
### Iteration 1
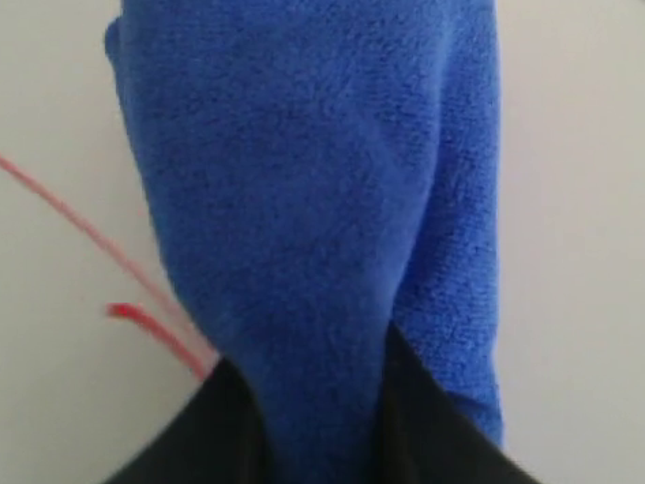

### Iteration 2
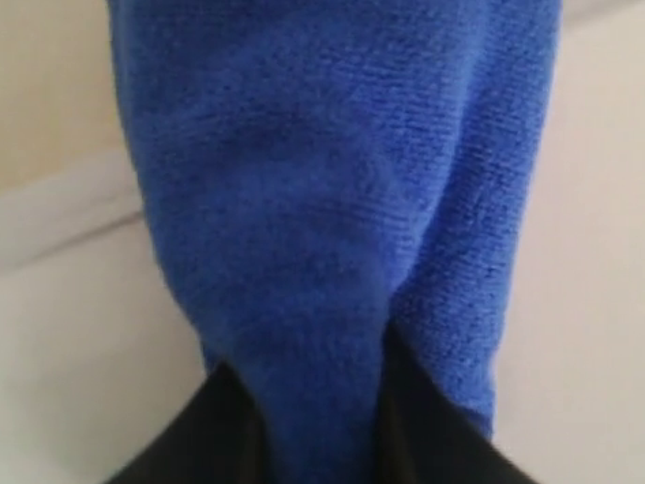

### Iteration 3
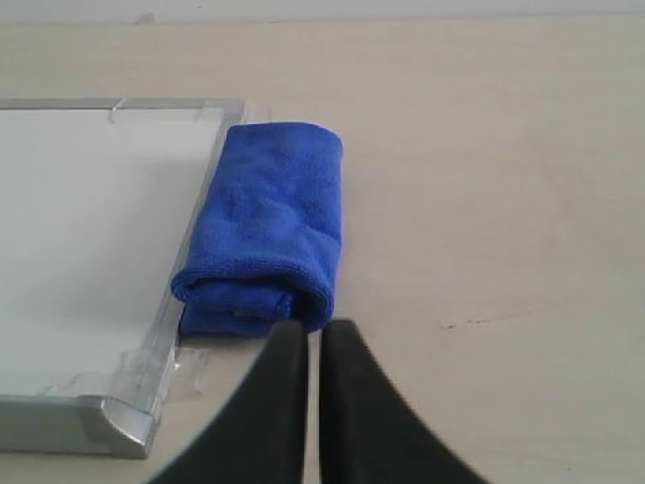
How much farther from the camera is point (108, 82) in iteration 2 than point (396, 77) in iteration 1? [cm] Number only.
2.2
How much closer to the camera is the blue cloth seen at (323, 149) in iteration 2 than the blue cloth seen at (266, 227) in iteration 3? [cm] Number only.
26.6
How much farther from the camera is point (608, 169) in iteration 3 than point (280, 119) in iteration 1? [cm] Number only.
34.6
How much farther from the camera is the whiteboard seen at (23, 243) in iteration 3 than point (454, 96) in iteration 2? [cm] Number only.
30.9
